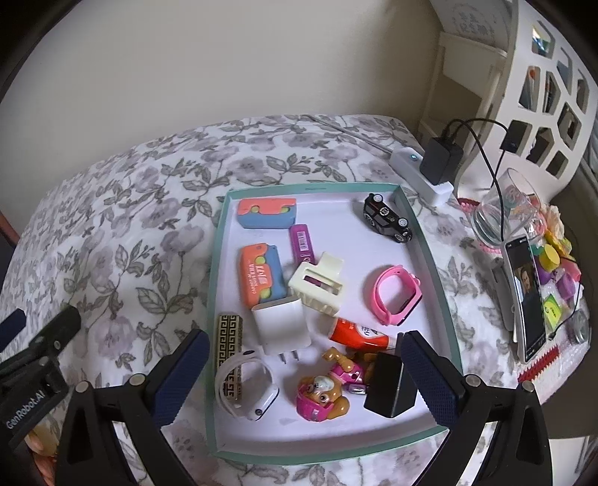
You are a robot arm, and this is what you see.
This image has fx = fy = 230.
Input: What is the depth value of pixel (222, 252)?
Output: The z-distance from the camera to pixel (222, 252) is 9.6 in.
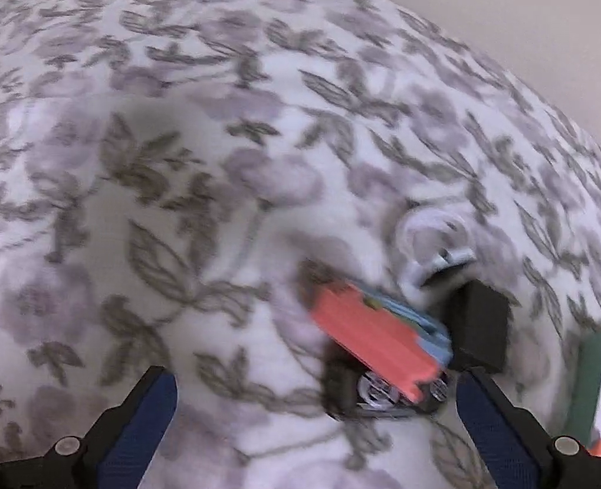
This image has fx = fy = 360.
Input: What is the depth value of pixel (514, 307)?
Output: The z-distance from the camera to pixel (514, 307) is 9.0 in.
